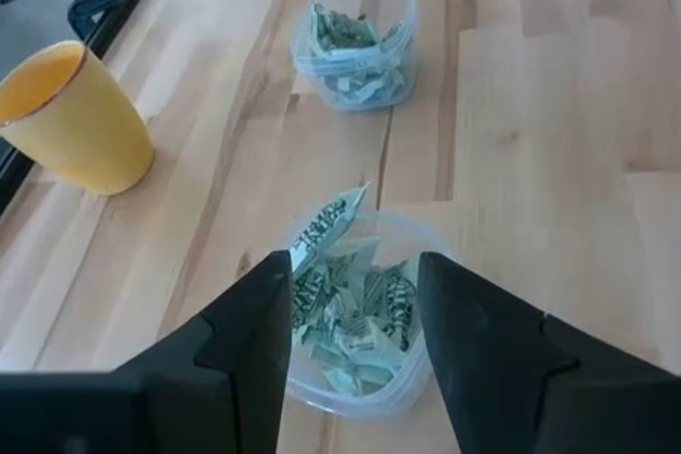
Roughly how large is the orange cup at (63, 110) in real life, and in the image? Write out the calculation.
True span ≈ 12.2 cm
Opposite edges: (19, 66), (135, 182)
Apparent span = √((135 − 19)² + (182 − 66)²) = 164 px
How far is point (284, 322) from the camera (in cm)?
9.0
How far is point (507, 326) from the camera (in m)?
0.07
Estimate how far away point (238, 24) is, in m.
0.49
